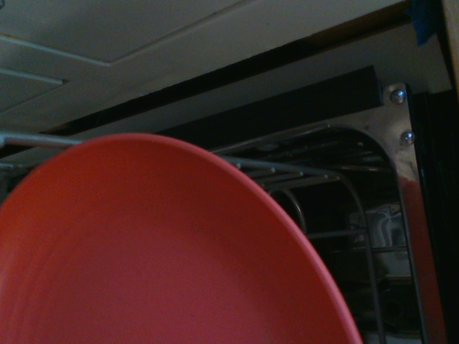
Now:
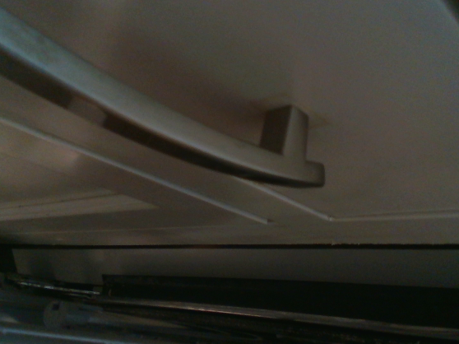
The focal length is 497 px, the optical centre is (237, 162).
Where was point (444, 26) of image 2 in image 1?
out of view
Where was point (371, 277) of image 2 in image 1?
[185, 120]
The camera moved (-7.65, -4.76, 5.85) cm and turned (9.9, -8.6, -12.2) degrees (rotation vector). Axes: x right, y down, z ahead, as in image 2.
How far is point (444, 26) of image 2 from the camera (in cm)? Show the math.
Same point in image 1: out of view, so can't triangulate
Estimated depth ≈ 11.2 cm
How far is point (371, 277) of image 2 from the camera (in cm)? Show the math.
Same point in image 1: (185, 120)
Lens distortion: small
Corrected for the turn = (185, 120) rotated by (-9.9, 8.6, 12.2) degrees = (260, 204)
Parallax in x = 260 - 371 = -111 px
Pixels from centre = 260 - 237 = 23 px
Depth = (focal length * move right - pixels from centre * move ahead) / parallax = (497 * (-7.65) - 23 * 5.85) / (-111) = (-3802.05 - 134.55) / (-111) = -3936.6 / (-111) = 35.5 cm
